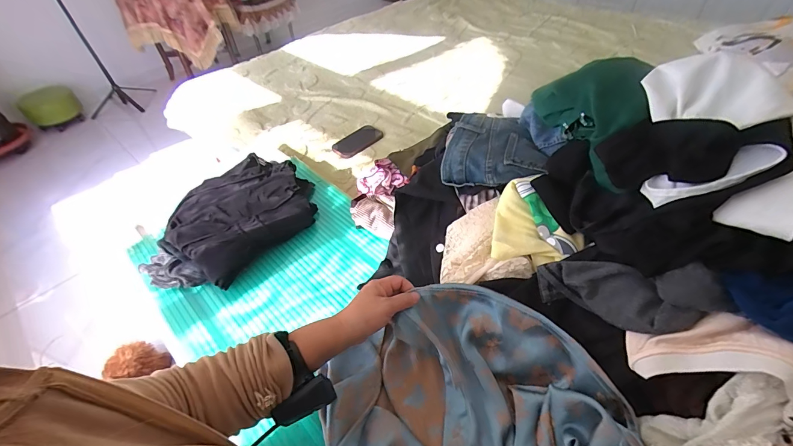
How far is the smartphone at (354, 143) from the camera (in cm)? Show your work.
Opposite edges: (336, 154), (379, 129)
Actual size across the view ≈ 14.1 cm
Size in pixels = √((379 - 336)² + (154 - 129)²) = 50 px
Focal length ≈ 350 px
Distance = focal length × actual size / size in pixels = 350 × 14.1 / 50 = 98.7 cm
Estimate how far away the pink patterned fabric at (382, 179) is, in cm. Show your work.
Opposite edges: (360, 193), (393, 163)
Actual size across the view ≈ 11.3 cm
Size in pixels = √((393 - 360)² + (193 - 163)²) = 45 px
Distance = focal length × actual size / size in pixels = 350 × 11.3 / 45 = 87.9 cm
